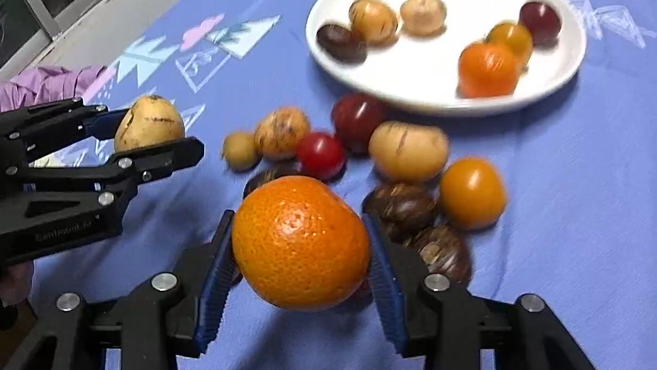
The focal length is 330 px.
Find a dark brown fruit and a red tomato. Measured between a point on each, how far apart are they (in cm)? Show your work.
Dark brown fruit: at (338, 41), depth ~ 26.2 cm
Red tomato: at (320, 155), depth ~ 20.6 cm
Gap in the image plane ~ 9.2 cm
Depth gap = 26.2 - 20.6 = 5.6 cm
Straight-line distance = sqrt(gap in the image plane**2 + depth gap**2) = sqrt(9.2**2 + 5.6**2) = 10.8 cm
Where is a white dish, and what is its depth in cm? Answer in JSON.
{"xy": [413, 75], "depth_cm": 25.2}
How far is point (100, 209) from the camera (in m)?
0.11
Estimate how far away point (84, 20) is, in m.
1.09
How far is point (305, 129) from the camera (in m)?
0.23
